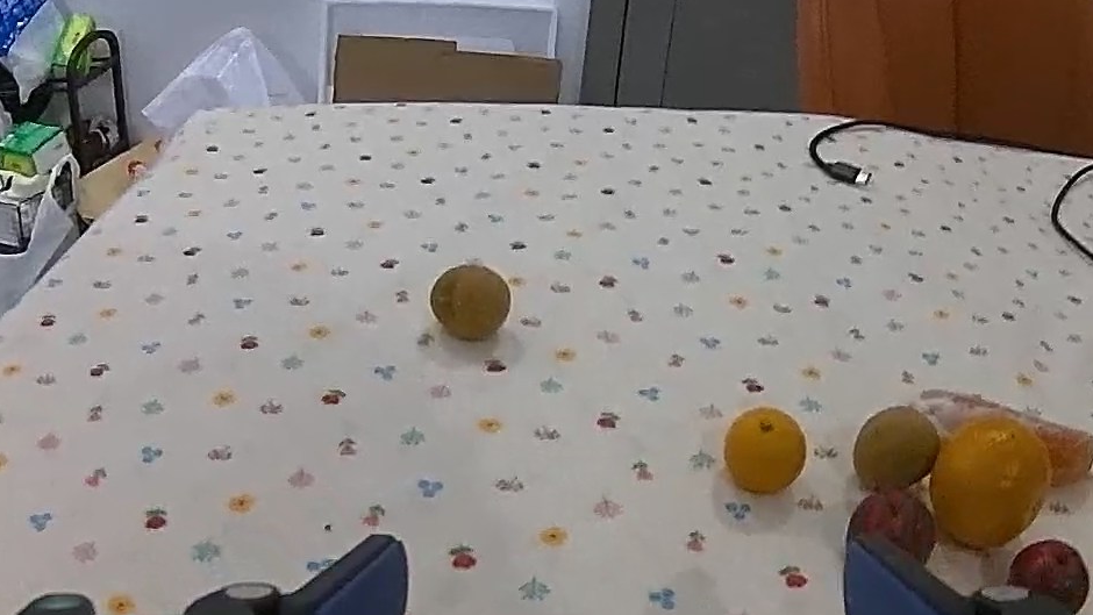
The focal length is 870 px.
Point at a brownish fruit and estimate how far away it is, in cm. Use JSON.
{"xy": [468, 299], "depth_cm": 29.3}
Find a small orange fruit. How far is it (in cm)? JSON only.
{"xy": [765, 447], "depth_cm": 24.5}
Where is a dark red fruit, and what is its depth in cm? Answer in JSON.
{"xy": [1049, 566], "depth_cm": 21.1}
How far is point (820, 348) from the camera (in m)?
0.32
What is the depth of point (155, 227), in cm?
34.5
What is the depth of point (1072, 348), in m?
0.34
